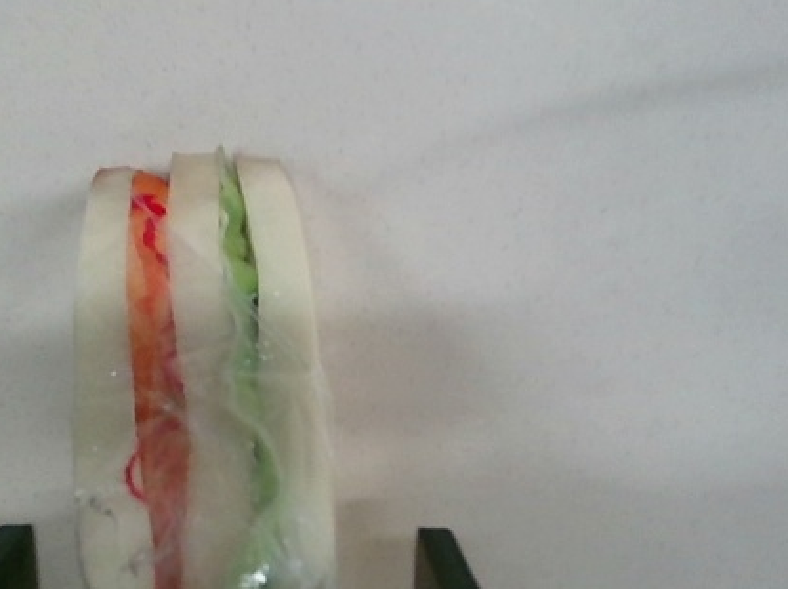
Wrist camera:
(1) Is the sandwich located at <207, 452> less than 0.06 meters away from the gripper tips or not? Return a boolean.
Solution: True
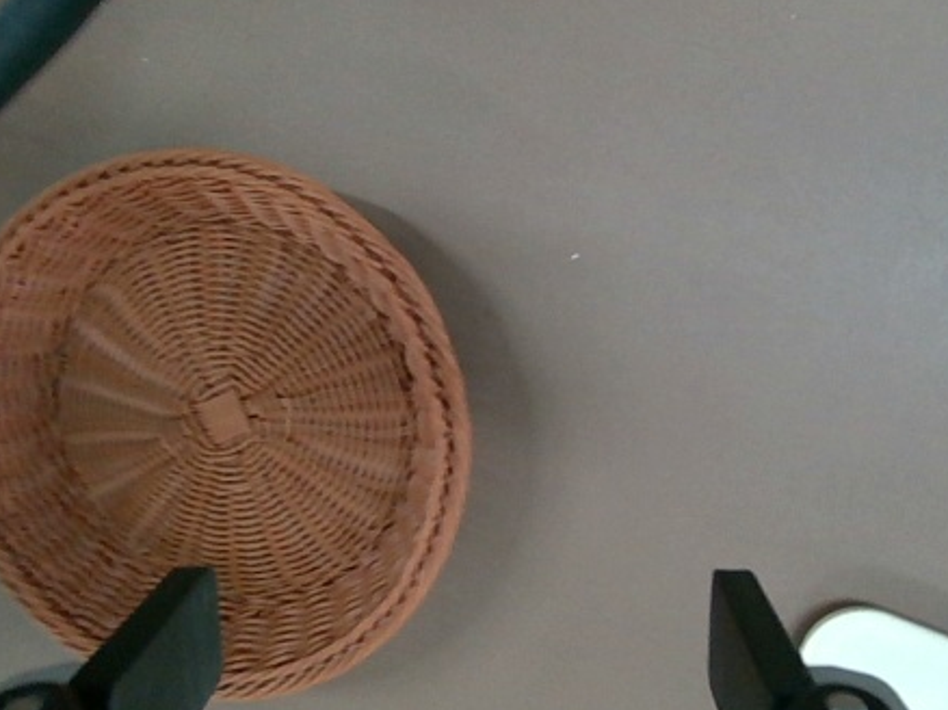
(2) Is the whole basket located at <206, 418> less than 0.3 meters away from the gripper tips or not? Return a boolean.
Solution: False
